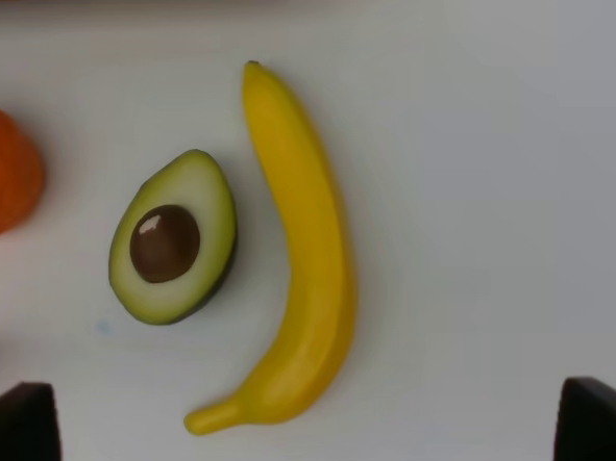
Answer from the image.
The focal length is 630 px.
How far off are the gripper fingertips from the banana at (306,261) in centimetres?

About 18.5 centimeters

